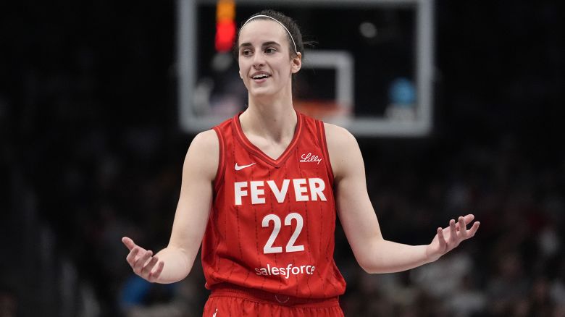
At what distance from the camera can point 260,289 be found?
7805mm

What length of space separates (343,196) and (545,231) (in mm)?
14746

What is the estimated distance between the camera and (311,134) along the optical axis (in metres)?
8.30

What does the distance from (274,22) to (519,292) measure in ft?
41.1

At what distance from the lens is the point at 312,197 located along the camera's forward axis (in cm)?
794

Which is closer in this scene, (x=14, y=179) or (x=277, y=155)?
(x=277, y=155)

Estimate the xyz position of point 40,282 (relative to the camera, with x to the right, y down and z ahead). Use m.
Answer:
(-2.49, 1.28, 19.66)

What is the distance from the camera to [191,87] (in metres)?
17.1

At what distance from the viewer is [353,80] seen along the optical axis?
17422mm

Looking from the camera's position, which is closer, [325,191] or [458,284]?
[325,191]

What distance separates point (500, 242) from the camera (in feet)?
71.3

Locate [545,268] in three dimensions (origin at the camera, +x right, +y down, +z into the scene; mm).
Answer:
(2840, 1195, 20609)

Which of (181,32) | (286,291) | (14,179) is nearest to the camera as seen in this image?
(286,291)

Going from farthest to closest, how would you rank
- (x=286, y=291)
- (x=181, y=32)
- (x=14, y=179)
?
1. (x=14, y=179)
2. (x=181, y=32)
3. (x=286, y=291)

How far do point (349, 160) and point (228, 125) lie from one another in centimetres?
55

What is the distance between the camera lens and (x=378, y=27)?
17500 millimetres

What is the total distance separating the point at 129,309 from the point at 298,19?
4114mm

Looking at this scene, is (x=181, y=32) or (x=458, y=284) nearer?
(x=181, y=32)

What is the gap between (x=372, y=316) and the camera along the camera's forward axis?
20.1m

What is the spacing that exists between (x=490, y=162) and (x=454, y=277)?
17.0ft

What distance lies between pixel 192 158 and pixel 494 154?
19.1 m

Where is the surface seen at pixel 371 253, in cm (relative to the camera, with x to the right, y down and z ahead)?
(39, 41, 830)

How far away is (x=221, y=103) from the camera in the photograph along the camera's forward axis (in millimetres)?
17172
